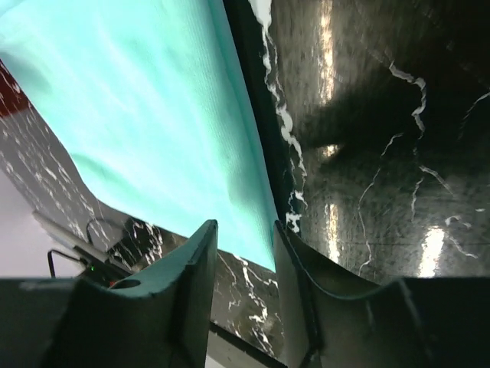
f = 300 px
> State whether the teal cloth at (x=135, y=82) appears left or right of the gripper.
left
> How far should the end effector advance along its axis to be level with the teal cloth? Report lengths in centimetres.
6.3
